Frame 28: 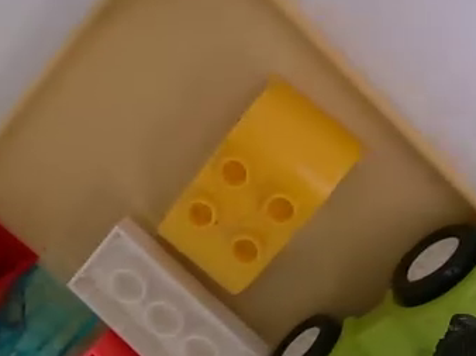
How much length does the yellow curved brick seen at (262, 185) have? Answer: Approximately 2.3 in
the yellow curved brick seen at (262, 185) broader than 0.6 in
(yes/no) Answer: Yes
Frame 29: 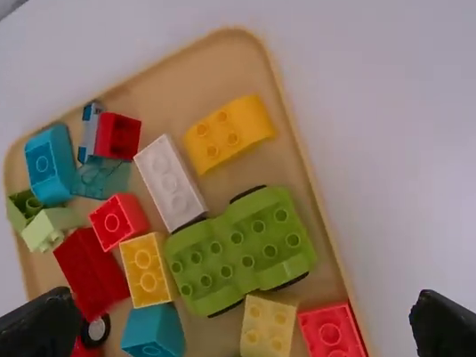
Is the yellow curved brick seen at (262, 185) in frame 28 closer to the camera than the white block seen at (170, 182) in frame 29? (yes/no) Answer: Yes
